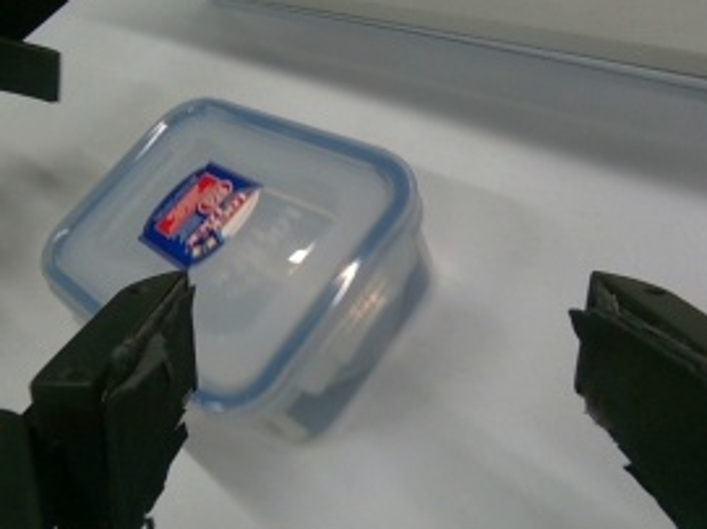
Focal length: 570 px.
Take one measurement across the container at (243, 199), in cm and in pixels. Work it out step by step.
True span: about 12.1 cm
Edge pixels: (129, 151), (382, 348)
Span in the image = sqrt((382 - 129)^2 + (348 - 151)^2) = 321 px
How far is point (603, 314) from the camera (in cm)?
8.8
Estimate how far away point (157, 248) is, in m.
0.180
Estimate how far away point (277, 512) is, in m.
0.175
